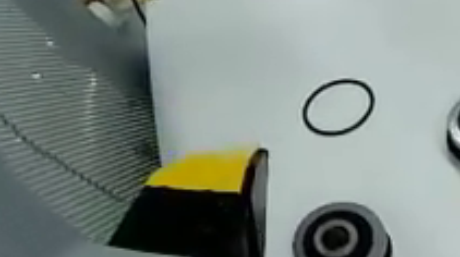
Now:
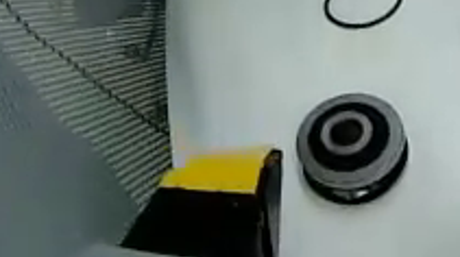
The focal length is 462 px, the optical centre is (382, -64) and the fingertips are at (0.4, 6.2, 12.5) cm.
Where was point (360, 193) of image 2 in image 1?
out of view
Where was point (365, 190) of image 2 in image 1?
out of view
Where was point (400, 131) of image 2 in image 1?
[383, 233]
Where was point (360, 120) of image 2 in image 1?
[347, 227]
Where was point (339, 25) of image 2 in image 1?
[317, 132]
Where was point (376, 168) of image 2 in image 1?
out of view
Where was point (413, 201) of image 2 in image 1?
out of view
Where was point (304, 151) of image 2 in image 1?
[300, 254]
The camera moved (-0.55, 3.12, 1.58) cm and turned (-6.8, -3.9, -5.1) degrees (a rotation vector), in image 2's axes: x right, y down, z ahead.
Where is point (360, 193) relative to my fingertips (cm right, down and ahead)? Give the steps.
In image 1: out of view, so can't triangulate
Depth ≈ 14.8 cm
Right of the camera ≈ -0.8 cm
Down from the camera ≈ 9.3 cm
Offset = (right, down, depth) − fingertips = (-0.8, 9.3, 14.8) − (0.4, 6.2, 12.5) = (-1.2, 3.1, 2.3) cm
Would closing now pinch that exact spot? no
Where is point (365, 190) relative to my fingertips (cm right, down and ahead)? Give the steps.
In image 1: out of view, so can't triangulate
Depth ≈ 14.8 cm
Right of the camera ≈ -0.6 cm
Down from the camera ≈ 9.1 cm
Offset = (right, down, depth) − fingertips = (-0.6, 9.1, 14.8) − (0.4, 6.2, 12.5) = (-1.0, 2.9, 2.3) cm
Would closing now pinch that exact spot? no
